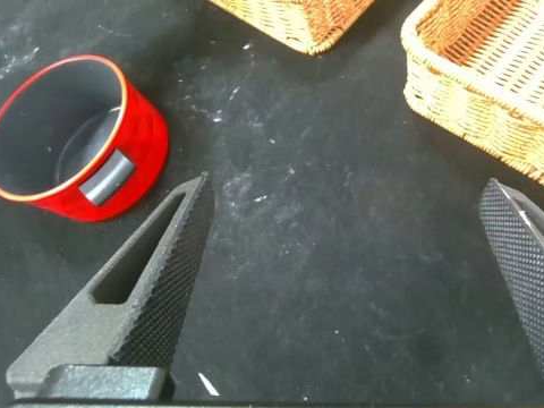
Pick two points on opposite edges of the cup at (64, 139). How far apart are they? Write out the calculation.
True size ≈ 15.6 cm
Edges: (18, 88), (127, 207)
Size in pixels = √((127 - 18)² + (207 - 88)²) = 161 px
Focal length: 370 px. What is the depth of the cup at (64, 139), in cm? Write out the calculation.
Depth = focal length × true size / size in pixels = 370 × 15.6 / 161 = 35.9 cm
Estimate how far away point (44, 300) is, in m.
0.335
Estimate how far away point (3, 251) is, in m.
0.368
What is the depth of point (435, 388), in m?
0.237
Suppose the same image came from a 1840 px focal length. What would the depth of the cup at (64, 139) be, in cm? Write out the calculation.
Depth = focal length × true size / size in pixels = 1840 × 15.6 / 161 = 178.3 cm
